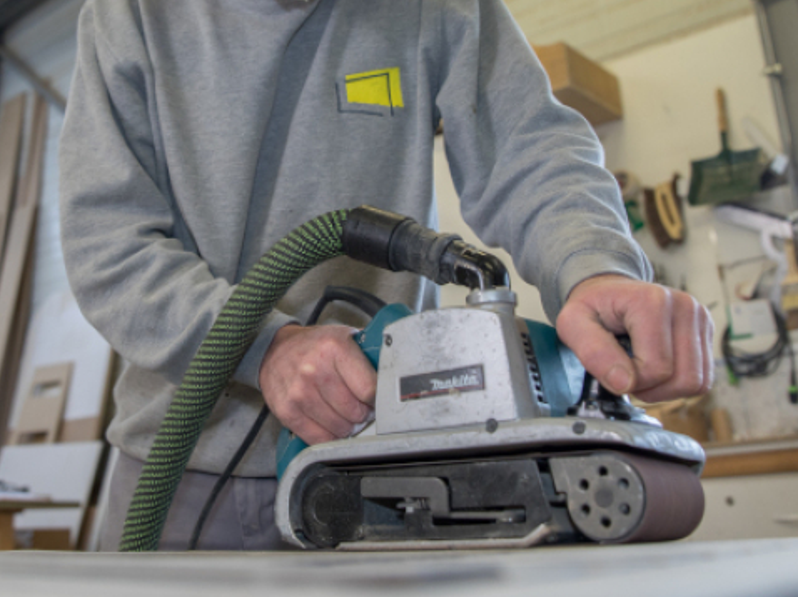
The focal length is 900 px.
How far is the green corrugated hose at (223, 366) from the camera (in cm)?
88.5
